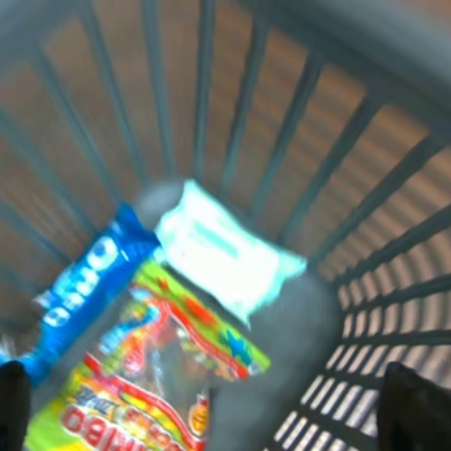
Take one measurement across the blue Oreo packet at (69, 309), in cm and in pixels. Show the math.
Real span ≈ 4.7 cm
Endpoints: (48, 290), (87, 326)
Span in the image = √((87 − 48)² + (326 − 290)²) = 53 px
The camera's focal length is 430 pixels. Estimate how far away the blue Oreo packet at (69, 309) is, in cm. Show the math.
Depth = focal length × real span / span in the image = 430 × 4.7 / 53 = 38.1 cm
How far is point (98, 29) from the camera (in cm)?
25.4
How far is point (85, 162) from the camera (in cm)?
32.6
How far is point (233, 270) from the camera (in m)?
0.381
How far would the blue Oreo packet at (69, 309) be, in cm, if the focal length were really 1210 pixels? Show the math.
Depth = focal length × real span / span in the image = 1210 × 4.7 / 53 = 107.3 cm
